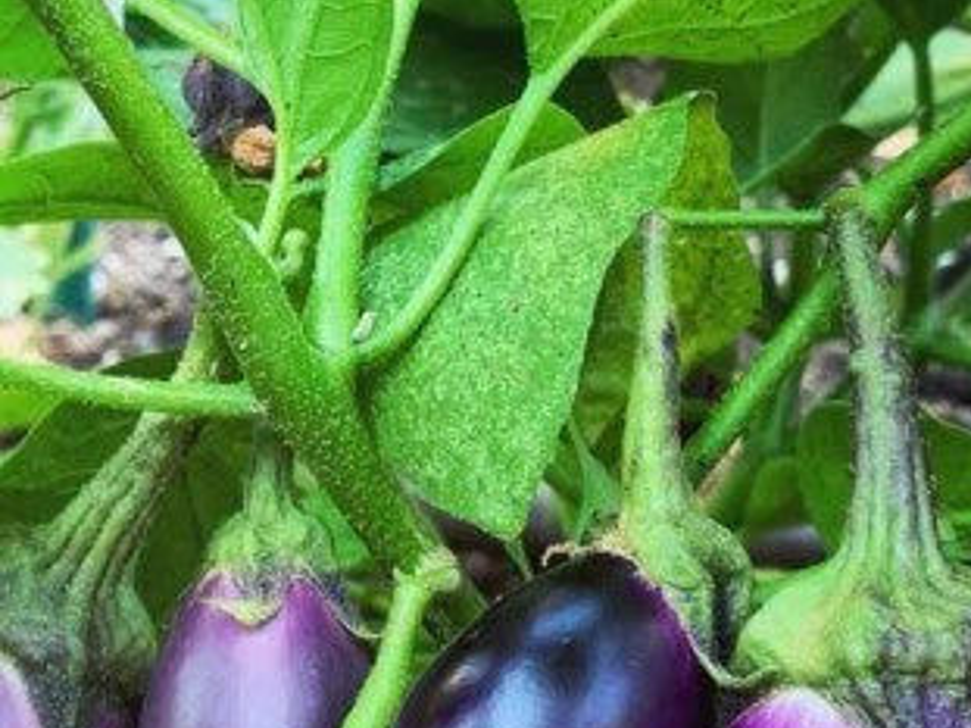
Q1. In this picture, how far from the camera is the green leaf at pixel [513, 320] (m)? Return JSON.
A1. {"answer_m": 0.51}

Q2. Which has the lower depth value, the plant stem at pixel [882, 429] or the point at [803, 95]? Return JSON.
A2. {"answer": "plant stem at pixel [882, 429]"}

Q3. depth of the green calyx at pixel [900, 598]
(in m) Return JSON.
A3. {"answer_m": 0.47}

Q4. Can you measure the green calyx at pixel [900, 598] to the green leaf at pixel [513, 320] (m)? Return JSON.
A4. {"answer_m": 0.08}

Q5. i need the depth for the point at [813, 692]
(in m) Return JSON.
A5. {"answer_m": 0.46}

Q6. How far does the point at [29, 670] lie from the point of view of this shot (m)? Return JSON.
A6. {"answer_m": 0.51}

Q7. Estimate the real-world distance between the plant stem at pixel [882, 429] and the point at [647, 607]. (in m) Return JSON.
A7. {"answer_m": 0.04}

